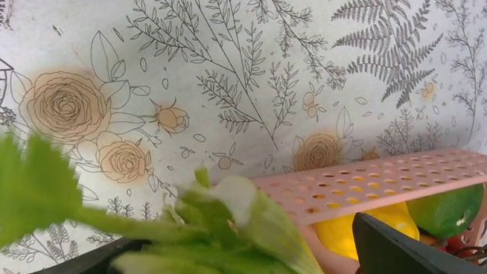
If this photo were flipped horizontally, which side would the green fruit at 443,211 be on, left or right?
(a) right
(b) left

b

To nest the green fruit at 443,211 onto the lemon at 339,236, which horizontal direction must the green fruit at 443,211 move as the camera sees it: left or right?
(a) left
(b) right

a

If the image were flipped top to bottom before planning, on which side, right or left, would the lemon at 339,236 appear?
(a) right
(b) left

a

